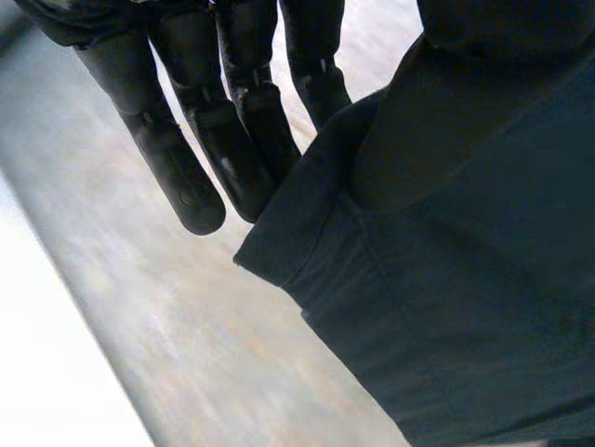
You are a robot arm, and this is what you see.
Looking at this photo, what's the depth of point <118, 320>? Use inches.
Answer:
25.0
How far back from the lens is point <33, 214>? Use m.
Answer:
0.756
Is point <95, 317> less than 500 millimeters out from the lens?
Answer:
no
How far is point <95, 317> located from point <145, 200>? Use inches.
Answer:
9.1
